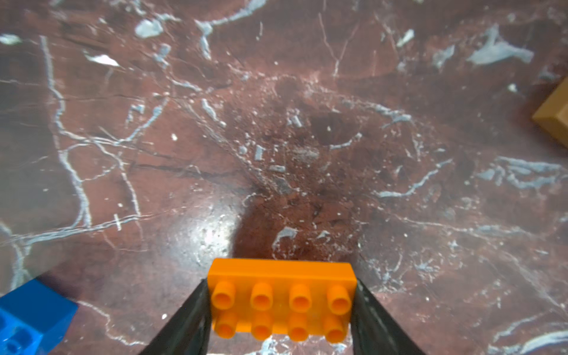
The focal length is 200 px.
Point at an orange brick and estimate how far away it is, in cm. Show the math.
Position in the image: (293, 298)
Endpoints: (211, 298), (352, 303)
Apparent span = sqrt((352 - 211)^2 + (303 - 298)^2) = 141 px
Real span ≈ 5.8 cm
Depth = focal length * real span / apparent span = 200 * 5.8 / 141 = 8.2 cm
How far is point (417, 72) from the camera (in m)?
0.090
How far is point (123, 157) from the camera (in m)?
0.106
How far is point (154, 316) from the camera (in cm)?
12.4
